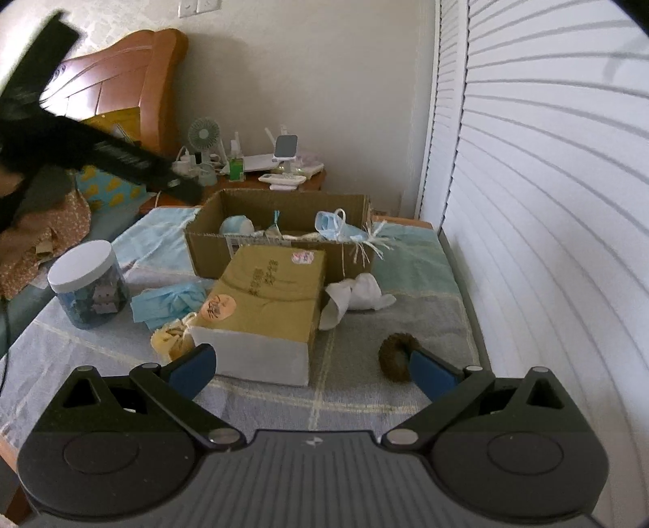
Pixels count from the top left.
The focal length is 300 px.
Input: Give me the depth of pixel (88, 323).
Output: approx. 297 mm
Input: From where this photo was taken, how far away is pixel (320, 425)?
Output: approx. 217 mm
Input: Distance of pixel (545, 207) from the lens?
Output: approx. 192 mm
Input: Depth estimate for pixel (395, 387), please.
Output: approx. 243 mm
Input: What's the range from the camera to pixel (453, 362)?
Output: approx. 259 mm
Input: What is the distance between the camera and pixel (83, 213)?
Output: approx. 692 mm
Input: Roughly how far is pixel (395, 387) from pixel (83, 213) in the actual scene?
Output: approx. 921 mm
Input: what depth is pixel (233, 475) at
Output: approx. 43 mm
